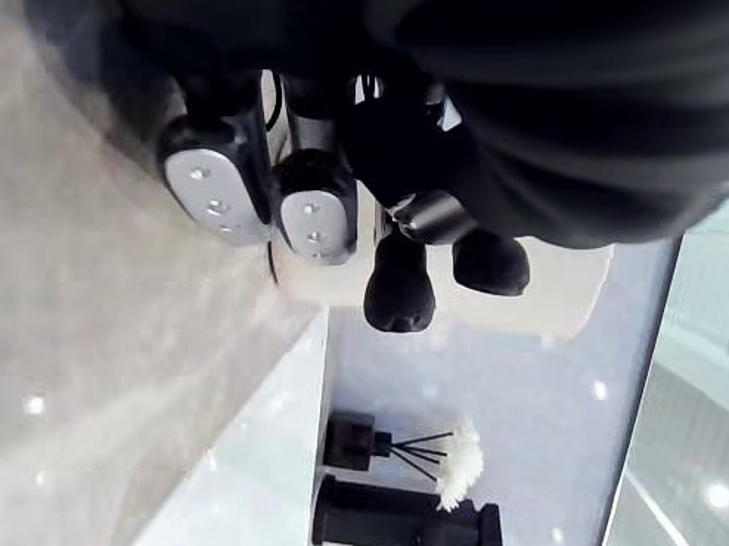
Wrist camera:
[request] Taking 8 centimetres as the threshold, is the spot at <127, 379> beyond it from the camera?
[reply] yep
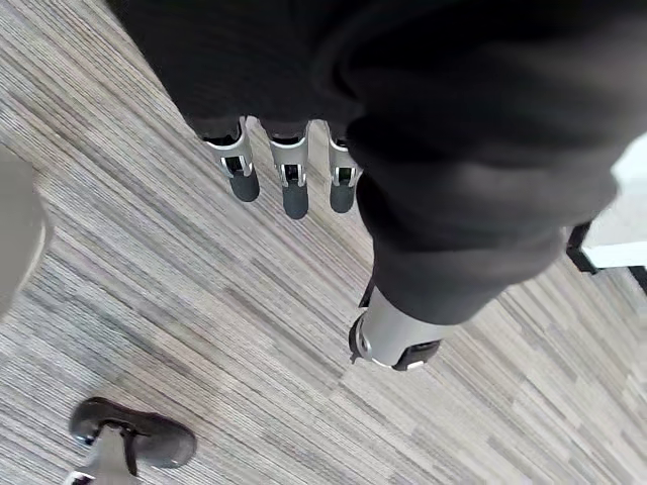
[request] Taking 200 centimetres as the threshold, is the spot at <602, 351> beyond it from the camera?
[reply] nope
